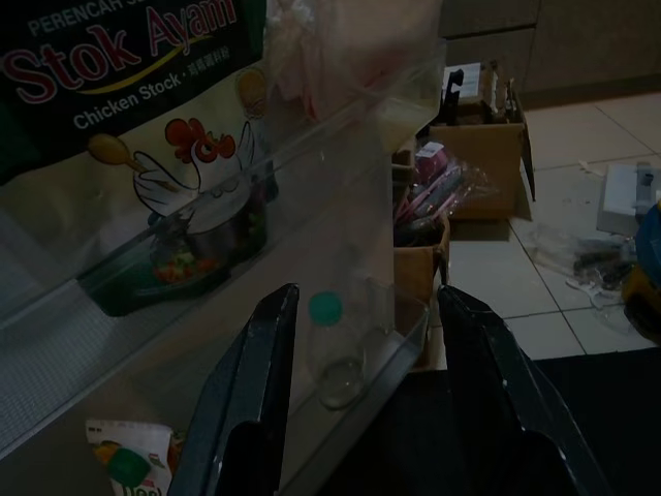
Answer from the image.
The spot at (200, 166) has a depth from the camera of 0.196 m.
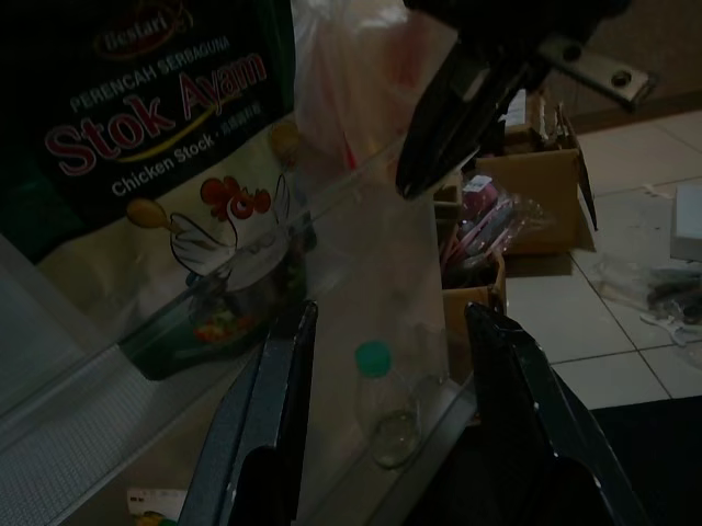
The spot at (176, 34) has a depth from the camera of 0.166 m.
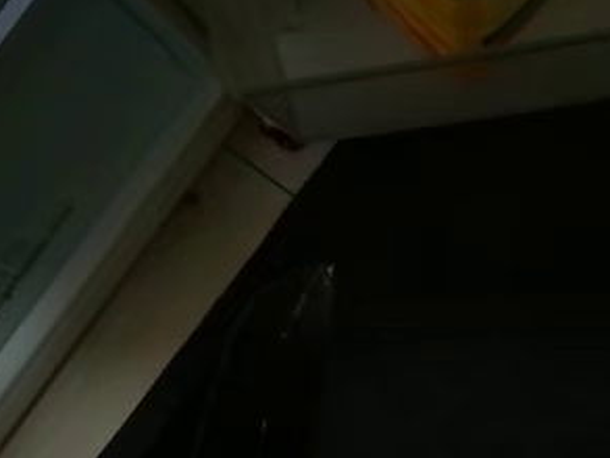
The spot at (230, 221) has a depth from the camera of 0.716 m.
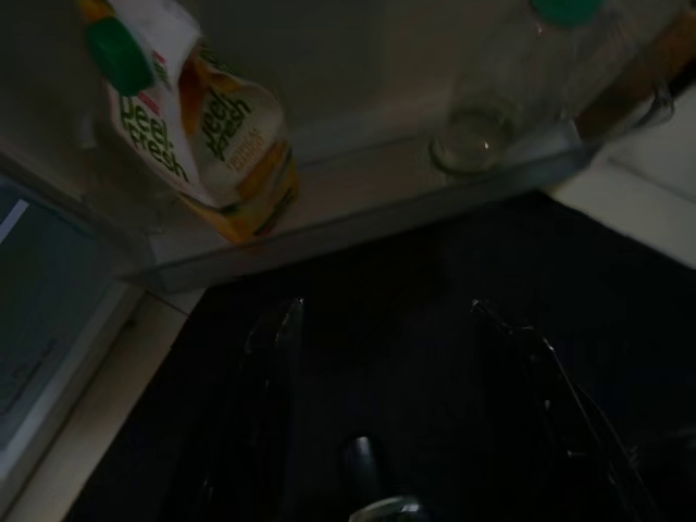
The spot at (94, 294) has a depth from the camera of 0.570 m.
